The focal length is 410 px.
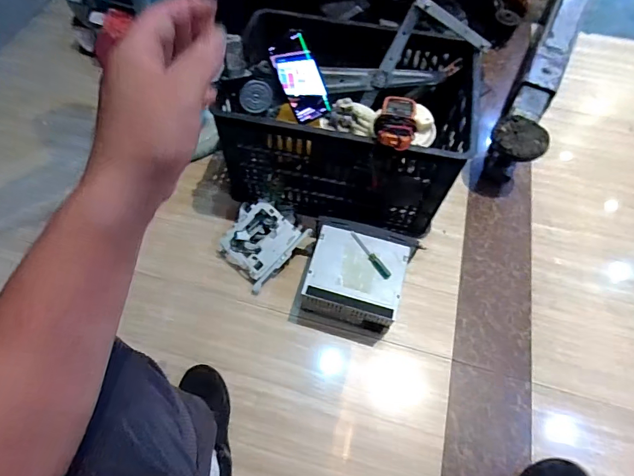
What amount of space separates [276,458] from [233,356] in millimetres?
199

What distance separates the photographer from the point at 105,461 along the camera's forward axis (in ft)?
0.966

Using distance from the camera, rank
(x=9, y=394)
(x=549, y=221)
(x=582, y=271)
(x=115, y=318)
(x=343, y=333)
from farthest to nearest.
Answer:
(x=549, y=221) > (x=582, y=271) > (x=343, y=333) > (x=115, y=318) > (x=9, y=394)

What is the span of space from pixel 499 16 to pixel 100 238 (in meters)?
1.522

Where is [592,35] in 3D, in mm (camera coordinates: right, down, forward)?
(963, -708, 1475)

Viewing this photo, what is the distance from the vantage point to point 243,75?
0.773 m

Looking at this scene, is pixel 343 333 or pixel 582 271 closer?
pixel 343 333

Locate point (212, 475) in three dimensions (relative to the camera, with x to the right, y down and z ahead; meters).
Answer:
(-0.157, 0.354, 0.598)

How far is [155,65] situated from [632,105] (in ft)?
4.958

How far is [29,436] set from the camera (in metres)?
0.216

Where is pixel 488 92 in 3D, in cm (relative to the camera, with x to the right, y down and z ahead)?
(53.1, -45.1, 129.1)

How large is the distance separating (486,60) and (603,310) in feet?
2.919

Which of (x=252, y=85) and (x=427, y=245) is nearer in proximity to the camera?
(x=252, y=85)

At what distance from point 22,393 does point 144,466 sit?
13.9 centimetres

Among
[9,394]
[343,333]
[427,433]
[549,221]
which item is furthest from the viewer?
[549,221]

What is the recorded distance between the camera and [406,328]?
0.853 metres

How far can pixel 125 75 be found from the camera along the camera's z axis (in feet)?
0.749

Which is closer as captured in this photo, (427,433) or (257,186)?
(427,433)

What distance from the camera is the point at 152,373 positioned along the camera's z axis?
1.218 feet

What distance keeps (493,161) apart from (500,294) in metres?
0.370

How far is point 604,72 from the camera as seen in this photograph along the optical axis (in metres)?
1.388

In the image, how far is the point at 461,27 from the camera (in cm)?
84.2

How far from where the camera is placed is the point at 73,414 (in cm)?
23.7
